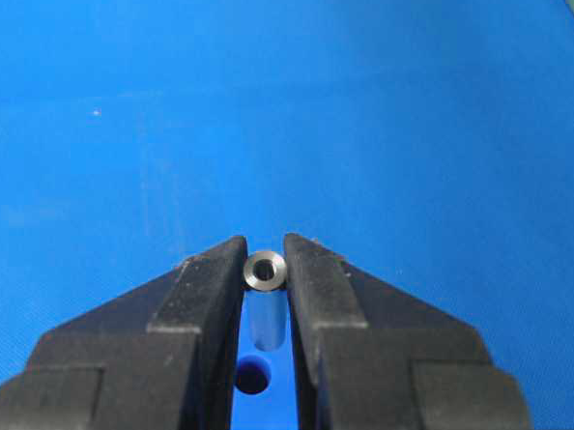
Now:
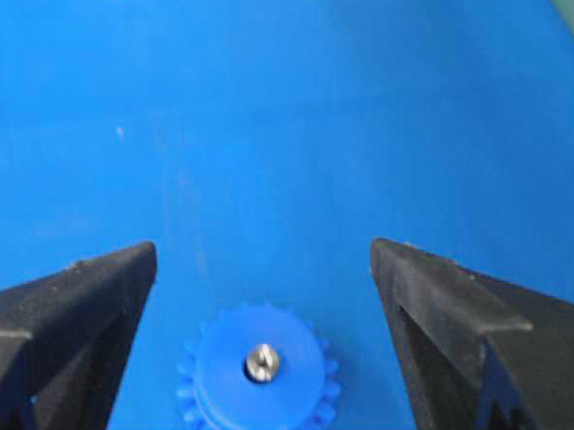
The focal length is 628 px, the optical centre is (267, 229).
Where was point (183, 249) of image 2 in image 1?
[158, 240]
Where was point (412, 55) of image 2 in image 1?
[402, 34]
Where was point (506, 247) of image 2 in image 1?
[498, 238]
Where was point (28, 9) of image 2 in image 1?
out of view
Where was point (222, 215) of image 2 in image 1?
[201, 203]
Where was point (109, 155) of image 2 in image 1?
[82, 138]
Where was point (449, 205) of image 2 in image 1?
[439, 193]
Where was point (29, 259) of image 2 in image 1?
out of view
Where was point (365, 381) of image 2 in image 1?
hidden
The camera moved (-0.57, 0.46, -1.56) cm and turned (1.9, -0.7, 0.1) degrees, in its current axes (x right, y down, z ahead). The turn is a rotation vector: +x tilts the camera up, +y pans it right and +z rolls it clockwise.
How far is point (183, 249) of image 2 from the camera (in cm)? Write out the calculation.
In image 1: (158, 240)
Lens distortion: small
Corrected for the turn = (158, 240) rotated by (-1.9, 0.7, -0.1) degrees = (166, 261)
Disparity in x = 166 - 183 = -17 px
Pixels from centre = 166 - 267 = -101 px
Depth = (focal length × move right - pixels from centre × move ahead) / disparity = (628 × (-0.57) - (-101) × (-1.56)) / (-17) = (-357.96 - 157.56) / (-17) = -515.52 / (-17) = 30.3 cm
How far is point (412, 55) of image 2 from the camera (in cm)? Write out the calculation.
In image 1: (402, 34)
Lens distortion: small
Corrected for the turn = (402, 34) rotated by (-1.9, 0.7, -0.1) degrees = (408, 56)
Disparity in x = 408 - 412 = -4 px, too small to triangulate
Estimated depth ≈ 38.2 cm
